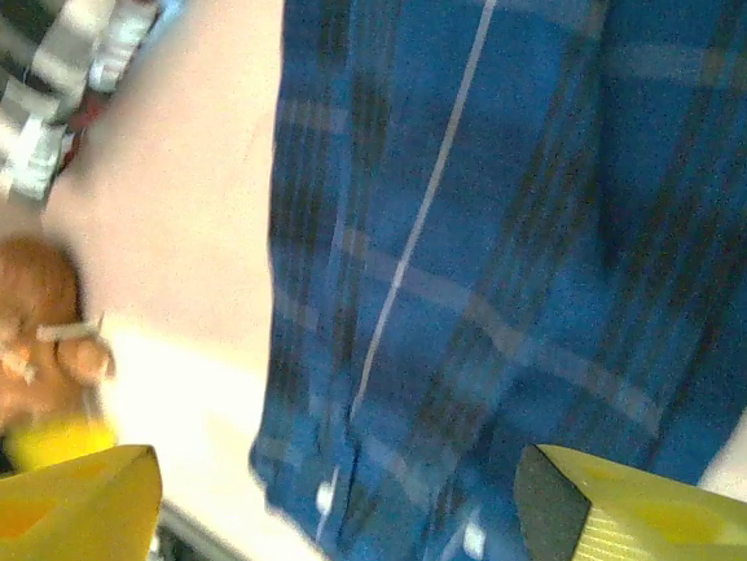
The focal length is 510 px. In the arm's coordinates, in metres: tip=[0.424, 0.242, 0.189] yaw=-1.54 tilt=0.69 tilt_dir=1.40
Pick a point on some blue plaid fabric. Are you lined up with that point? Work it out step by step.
Blue plaid fabric: pixel (510, 236)
Spot straight below the gripper: (581, 271)
Offset right in the picture ≈ -0.031 m
Offset up in the picture ≈ 0.010 m
Picture right, in the arm's axes = (cos(yaw), sin(yaw)) = (cos(-1.54), sin(-1.54)) = (0.031, -1.000)
Picture up, in the arm's axes = (-sin(yaw), cos(yaw)) = (1.000, 0.031)
Move = offset right × picture right + offset up × picture up = -0.031 × (0.031, -1.000) + 0.010 × (1.000, 0.031) = (0.009, 0.031) m
Goal = tip + move = (0.424, 0.242) + (0.009, 0.031) = (0.433, 0.273) m
Distance to move = √(0.009² + 0.031²) = 0.032 m
Lined up (within 0.02 m)? 0.032 ≥ 0.02, so no
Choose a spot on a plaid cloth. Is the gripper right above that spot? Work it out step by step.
Plaid cloth: pixel (9, 42)
Spot straight below the gripper: (581, 271)
Offset right in the picture ≈ -0.335 m
Offset up in the picture ≈ 0.105 m
Picture right, in the arm's axes = (cos(yaw), sin(yaw)) = (cos(-1.54), sin(-1.54)) = (0.031, -1.000)
Picture up, in the arm's axes = (-sin(yaw), cos(yaw)) = (1.000, 0.031)
Move = offset right × picture right + offset up × picture up = -0.335 × (0.031, -1.000) + 0.105 × (1.000, 0.031) = (0.095, 0.338) m
Goal = tip + move = (0.424, 0.242) + (0.095, 0.338) = (0.519, 0.580) m
Distance to move = √(0.095² + 0.338²) = 0.351 m
Lined up (within 0.02 m)? 0.351 ≥ 0.02, so no
